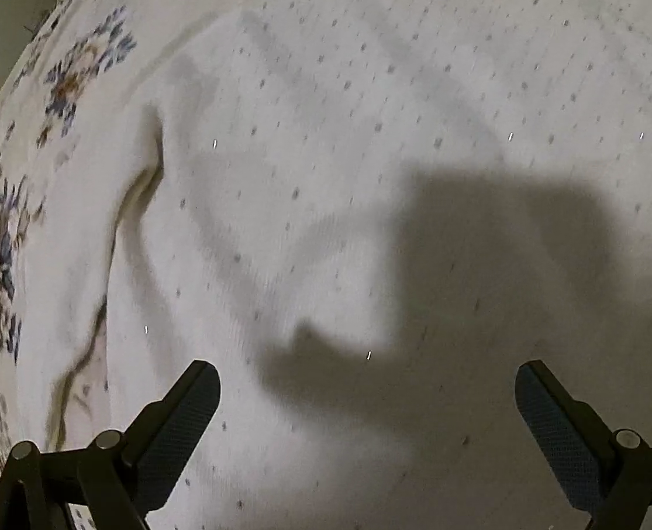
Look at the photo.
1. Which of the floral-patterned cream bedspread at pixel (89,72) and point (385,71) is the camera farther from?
The floral-patterned cream bedspread at pixel (89,72)
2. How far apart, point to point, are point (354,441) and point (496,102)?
Approx. 0.198 m
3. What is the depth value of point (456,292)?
Approx. 0.162 m
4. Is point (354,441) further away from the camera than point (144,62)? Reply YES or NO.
NO
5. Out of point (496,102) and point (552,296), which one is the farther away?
Point (496,102)
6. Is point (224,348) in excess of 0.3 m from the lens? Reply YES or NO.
NO
